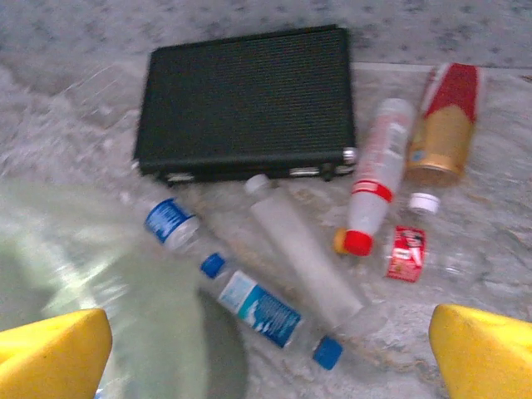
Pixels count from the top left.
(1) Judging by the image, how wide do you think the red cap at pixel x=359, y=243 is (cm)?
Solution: 2.7 cm
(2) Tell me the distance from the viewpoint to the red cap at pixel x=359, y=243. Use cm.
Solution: 33.8 cm
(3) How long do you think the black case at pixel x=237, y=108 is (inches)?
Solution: 11.4 in
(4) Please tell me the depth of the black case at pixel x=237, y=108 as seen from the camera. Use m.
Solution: 0.429 m
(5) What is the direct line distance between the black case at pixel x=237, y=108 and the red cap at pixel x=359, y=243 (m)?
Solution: 0.233 m
